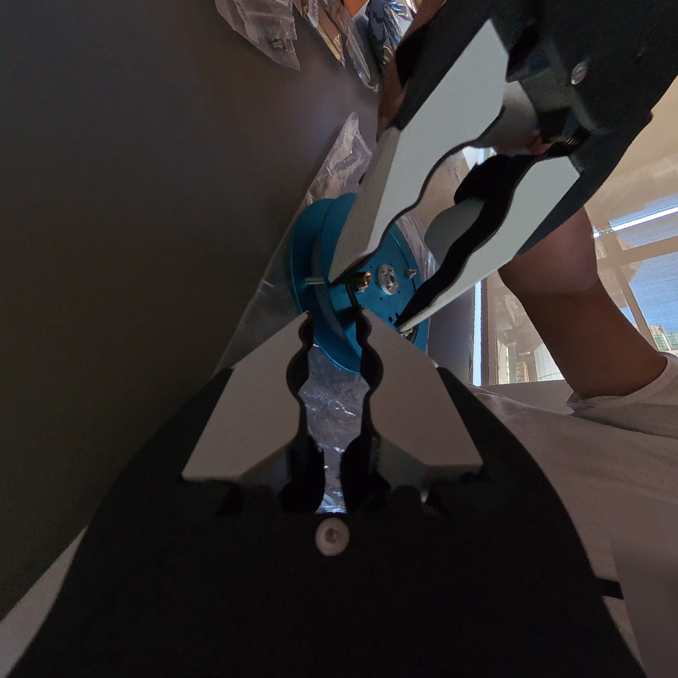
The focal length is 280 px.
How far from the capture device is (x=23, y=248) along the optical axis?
3.14 inches

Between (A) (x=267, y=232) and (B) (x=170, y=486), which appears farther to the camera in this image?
(A) (x=267, y=232)

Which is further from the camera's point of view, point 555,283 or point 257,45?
point 555,283

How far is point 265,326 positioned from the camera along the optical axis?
137mm

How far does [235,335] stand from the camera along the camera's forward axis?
12.5 centimetres

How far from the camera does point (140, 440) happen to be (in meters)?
0.092

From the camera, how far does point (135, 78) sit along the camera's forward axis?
112mm

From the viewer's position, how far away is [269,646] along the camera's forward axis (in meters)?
0.039

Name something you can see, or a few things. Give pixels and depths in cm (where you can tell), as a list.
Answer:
- window (642,279)
- brass standoff (363,282): 15.0 cm

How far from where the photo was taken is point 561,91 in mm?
108

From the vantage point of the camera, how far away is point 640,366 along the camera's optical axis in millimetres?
353

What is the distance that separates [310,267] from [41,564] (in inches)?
5.68

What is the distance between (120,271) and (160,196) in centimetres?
3.6

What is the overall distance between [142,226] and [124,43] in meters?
0.076

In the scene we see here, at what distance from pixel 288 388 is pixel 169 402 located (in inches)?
1.87

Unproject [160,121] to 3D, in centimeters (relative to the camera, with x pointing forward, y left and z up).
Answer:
(11.6, 7.3, 8.9)

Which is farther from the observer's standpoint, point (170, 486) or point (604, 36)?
point (604, 36)

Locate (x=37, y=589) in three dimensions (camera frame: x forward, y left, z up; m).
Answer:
(0.070, 0.074, -0.062)
